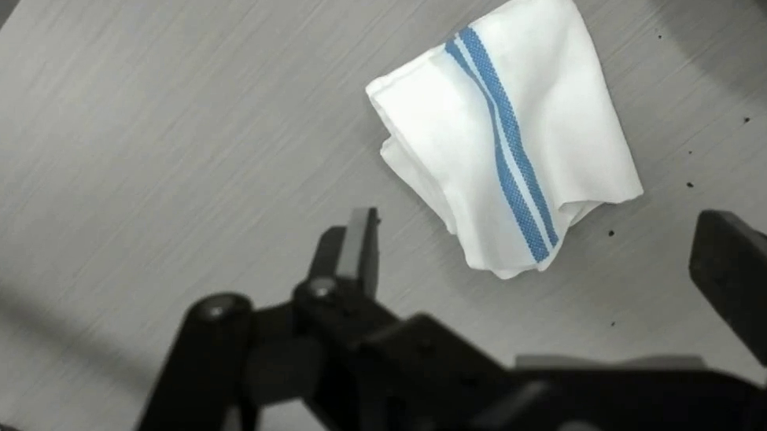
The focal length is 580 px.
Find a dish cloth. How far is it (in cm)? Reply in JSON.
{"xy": [506, 149], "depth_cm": 32.5}
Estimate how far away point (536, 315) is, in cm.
46.3
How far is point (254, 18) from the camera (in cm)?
37.0
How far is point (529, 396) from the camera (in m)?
0.079
